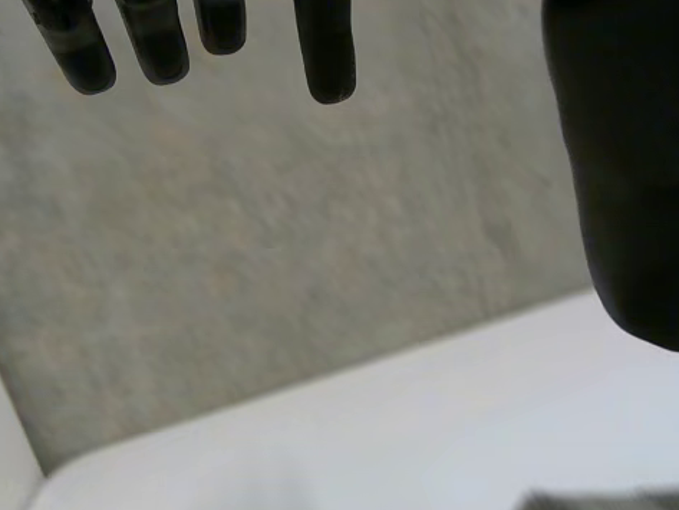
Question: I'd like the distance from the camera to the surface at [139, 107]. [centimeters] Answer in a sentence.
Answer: The distance between the lens and the surface at [139, 107] is 58.7 cm.

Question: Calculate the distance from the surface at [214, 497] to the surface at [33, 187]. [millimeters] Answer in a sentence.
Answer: The distance from the surface at [214, 497] to the surface at [33, 187] is 368 mm.

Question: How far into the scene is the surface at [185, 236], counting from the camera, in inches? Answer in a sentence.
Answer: The distance from the camera to the surface at [185, 236] is 24.7 in.

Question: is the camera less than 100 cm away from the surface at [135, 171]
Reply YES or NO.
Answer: YES

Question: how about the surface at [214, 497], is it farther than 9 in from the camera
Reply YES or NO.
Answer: YES

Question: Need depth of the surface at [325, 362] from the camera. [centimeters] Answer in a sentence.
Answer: The distance between the lens and the surface at [325, 362] is 68.7 cm.

